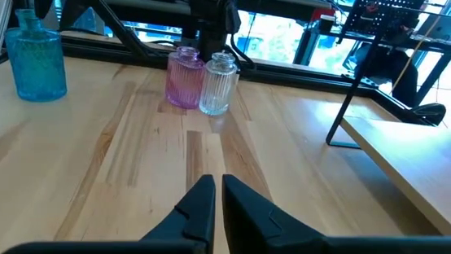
gripper aperture needed for the pink vase seen at 186,70? [millimeters]
=> 54 mm or so.
What's the real length of the teal-blue vase seen at 33,45, longest dimension? [millimeters]
=> I'd say 112 mm.
What's the spatial distance between the pink vase seen at 186,70 and the teal-blue vase seen at 33,45? [millimeters]
=> 195 mm
how long the pink vase seen at 186,70 is? [millimeters]
=> 89 mm or so.
